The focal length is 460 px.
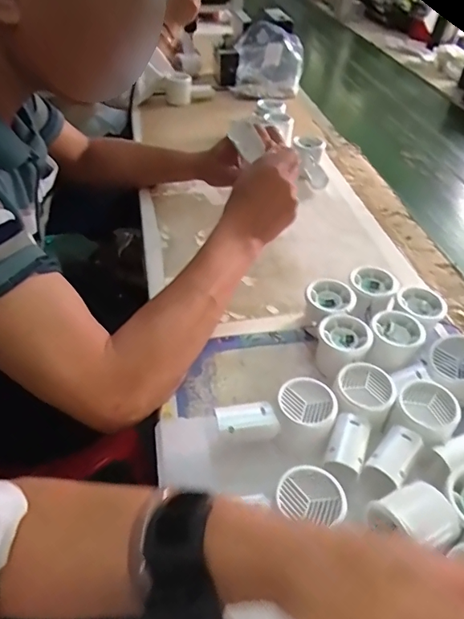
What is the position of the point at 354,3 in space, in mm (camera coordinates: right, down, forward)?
(470, -1172, 1769)

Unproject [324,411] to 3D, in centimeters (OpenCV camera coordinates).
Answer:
(8.5, 9.4, 42.3)

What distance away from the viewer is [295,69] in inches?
43.69

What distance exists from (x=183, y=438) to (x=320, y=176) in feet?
1.76

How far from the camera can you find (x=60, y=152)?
2.414 feet

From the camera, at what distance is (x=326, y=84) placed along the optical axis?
2185mm

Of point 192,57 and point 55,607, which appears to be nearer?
point 55,607

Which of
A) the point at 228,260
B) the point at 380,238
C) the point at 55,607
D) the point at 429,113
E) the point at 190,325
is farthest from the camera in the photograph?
the point at 429,113

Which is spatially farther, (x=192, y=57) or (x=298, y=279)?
(x=192, y=57)

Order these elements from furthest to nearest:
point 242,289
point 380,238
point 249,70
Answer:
point 249,70 → point 380,238 → point 242,289

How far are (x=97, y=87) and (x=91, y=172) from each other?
7.70 inches

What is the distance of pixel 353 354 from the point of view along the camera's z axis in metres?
0.49

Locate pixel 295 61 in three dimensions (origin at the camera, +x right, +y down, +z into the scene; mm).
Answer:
(151, -585, 1088)

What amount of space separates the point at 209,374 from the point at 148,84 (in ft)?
2.51

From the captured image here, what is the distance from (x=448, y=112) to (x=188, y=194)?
966mm

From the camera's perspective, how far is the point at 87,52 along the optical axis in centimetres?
51.2

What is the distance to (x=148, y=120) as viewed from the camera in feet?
3.29

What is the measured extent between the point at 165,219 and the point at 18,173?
276 millimetres

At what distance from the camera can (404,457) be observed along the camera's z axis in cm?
40.3

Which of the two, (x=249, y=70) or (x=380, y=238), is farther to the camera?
(x=249, y=70)

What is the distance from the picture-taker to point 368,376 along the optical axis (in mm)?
453

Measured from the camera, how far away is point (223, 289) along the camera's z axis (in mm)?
523

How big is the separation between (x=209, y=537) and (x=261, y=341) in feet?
1.06
